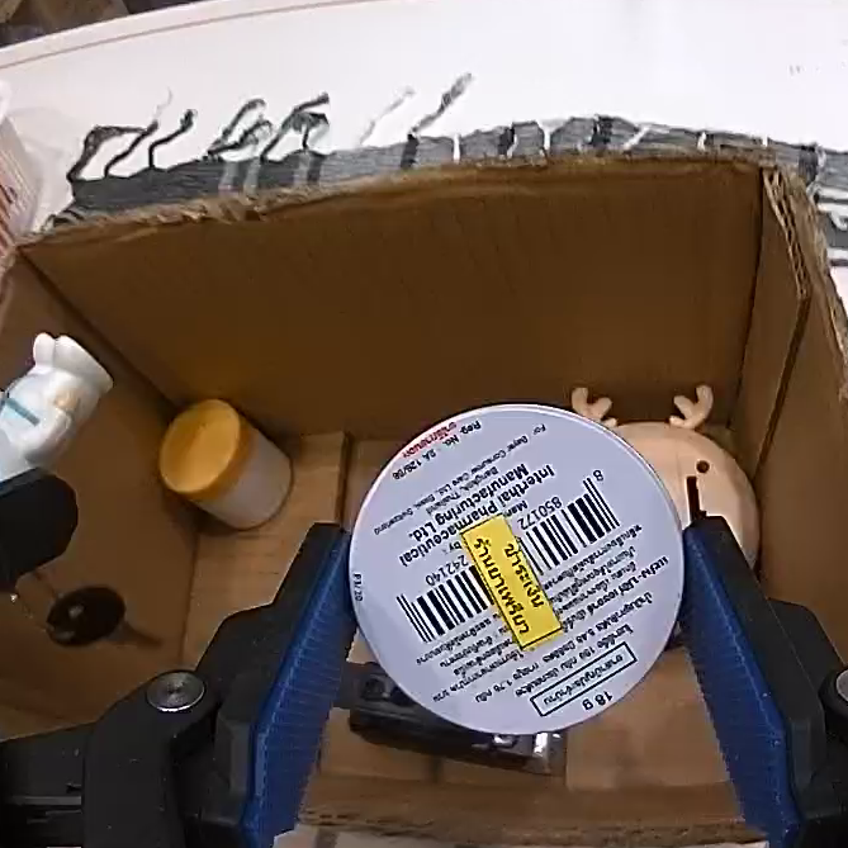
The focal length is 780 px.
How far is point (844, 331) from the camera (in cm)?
14.9
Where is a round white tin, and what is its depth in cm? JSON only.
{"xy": [516, 569], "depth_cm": 10.6}
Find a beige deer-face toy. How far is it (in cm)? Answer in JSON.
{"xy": [713, 468], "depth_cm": 24.4}
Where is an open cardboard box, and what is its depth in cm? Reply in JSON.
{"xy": [402, 252], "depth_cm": 21.1}
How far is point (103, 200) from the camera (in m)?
0.444
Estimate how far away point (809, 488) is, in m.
0.179
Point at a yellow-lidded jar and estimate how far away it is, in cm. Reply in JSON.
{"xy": [224, 462], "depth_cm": 27.0}
